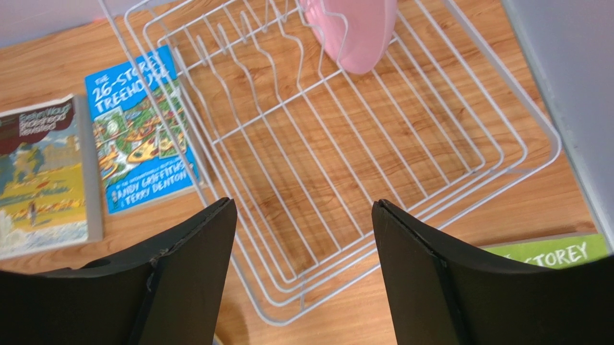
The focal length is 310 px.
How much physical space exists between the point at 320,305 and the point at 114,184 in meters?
0.298

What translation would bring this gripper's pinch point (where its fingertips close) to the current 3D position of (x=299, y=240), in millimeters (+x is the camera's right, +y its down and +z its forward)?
(-4, 68, 234)

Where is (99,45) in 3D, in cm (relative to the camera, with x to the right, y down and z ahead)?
(-30.1, -18.7, 45.2)

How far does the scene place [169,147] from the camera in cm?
38.7

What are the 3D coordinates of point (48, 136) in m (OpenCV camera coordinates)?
(-0.337, -0.046, 0.405)

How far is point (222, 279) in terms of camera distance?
129 mm

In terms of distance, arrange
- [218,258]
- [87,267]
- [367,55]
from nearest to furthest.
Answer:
1. [87,267]
2. [218,258]
3. [367,55]

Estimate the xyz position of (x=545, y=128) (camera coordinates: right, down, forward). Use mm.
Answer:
(296, -53, 374)

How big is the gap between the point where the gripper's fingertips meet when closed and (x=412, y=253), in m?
0.065

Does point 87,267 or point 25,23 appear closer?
point 87,267

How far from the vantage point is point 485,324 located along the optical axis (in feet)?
0.196

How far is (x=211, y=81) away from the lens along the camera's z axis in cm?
42.9

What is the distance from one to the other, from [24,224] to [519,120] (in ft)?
2.106

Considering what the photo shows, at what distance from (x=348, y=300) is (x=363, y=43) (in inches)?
11.48

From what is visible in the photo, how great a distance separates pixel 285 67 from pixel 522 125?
316mm

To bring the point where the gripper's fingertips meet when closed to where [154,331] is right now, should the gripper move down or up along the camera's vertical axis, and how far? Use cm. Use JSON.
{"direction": "down", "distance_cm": 2.1}

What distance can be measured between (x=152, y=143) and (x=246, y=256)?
0.186 meters

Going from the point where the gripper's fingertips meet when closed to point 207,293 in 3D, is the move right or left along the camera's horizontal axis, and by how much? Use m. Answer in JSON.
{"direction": "left", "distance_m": 0.033}

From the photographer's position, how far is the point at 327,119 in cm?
40.8

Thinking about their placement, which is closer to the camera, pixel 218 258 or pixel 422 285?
pixel 422 285

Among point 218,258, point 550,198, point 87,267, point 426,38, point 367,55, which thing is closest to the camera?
point 87,267

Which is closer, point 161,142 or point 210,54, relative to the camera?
point 161,142

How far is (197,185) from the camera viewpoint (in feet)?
1.135

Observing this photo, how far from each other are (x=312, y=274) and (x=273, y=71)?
272 mm

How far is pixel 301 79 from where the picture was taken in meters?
0.420

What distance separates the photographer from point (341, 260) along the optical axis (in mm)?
375

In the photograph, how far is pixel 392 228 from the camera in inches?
4.57
